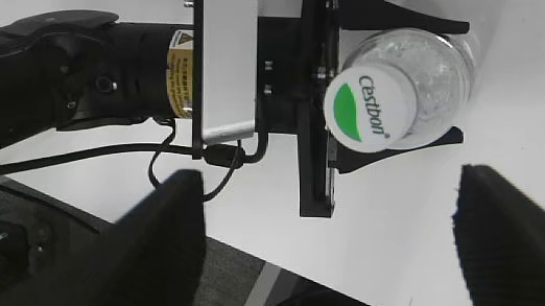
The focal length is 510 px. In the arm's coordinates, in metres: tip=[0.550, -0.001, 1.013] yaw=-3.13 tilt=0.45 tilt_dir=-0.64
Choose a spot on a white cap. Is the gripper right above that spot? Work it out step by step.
White cap: at (370, 106)
Spot straight below the gripper: (389, 147)
Error right in the picture ≈ -0.007 m
Error up in the picture ≈ 0.014 m
Picture right, in the arm's axes = (cos(yaw), sin(yaw)) = (cos(-3.13), sin(-3.13)) = (-1.000, -0.012)
Picture up, in the arm's axes = (-sin(yaw), cos(yaw)) = (0.012, -1.000)
Move = error right · picture right + error up · picture up = -0.007 · (-1.000, -0.012) + 0.014 · (0.012, -1.000) = (0.007, -0.014) m
Target = tip + move = (0.550, -0.001) + (0.007, -0.014) = (0.557, -0.015) m
Distance to move = √(0.007² + (-0.014)²) = 0.016 m
Lined up (within 0.02 m)? 0.016 < 0.02, so yes
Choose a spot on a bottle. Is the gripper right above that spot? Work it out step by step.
Bottle: at (398, 95)
Spot straight below the gripper: (389, 147)
Error right in the picture ≈ 0.003 m
Error up in the picture ≈ 0.018 m
Picture right, in the arm's axes = (cos(yaw), sin(yaw)) = (cos(-3.13), sin(-3.13)) = (-1.000, -0.012)
Picture up, in the arm's axes = (-sin(yaw), cos(yaw)) = (0.012, -1.000)
Move = error right · picture right + error up · picture up = 0.003 · (-1.000, -0.012) + 0.018 · (0.012, -1.000) = (-0.003, -0.018) m
Target = tip + move = (0.550, -0.001) + (-0.003, -0.018) = (0.547, -0.019) m
Distance to move = √((-0.003)² + (-0.018)²) = 0.018 m
Lined up (within 0.02 m)? 0.018 < 0.02, so yes
